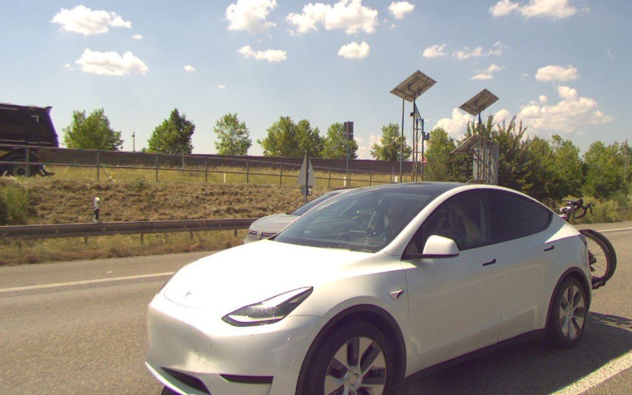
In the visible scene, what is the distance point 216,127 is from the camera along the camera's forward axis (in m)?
77.7

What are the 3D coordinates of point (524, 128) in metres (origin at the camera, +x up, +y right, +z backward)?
(4.11, 12.84, -30.71)

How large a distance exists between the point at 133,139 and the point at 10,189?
39.4m

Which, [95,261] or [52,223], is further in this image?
[52,223]

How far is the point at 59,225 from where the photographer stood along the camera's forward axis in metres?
11.9

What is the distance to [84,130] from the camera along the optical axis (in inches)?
1890

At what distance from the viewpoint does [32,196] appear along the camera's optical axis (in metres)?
14.9

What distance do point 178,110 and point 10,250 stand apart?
108ft

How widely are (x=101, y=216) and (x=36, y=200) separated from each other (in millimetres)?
1708

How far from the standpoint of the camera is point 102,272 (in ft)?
32.0

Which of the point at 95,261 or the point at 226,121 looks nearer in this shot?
the point at 95,261

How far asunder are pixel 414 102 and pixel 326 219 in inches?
720

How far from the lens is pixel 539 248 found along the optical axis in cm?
468

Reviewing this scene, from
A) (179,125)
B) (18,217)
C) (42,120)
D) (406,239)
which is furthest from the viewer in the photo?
(179,125)

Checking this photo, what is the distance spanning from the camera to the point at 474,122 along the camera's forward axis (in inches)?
1227

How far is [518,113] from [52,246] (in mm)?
26592

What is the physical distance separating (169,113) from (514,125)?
26912 millimetres

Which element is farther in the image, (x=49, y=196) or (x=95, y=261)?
(x=49, y=196)

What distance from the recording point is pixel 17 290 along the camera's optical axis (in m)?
8.07

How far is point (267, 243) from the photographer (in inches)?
182

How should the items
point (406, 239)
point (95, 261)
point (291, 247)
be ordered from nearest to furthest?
point (406, 239) < point (291, 247) < point (95, 261)

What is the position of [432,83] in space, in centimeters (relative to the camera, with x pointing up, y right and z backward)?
(508, 542, -2333)

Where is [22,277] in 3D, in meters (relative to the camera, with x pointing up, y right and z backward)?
(-1.33, -5.09, -9.27)
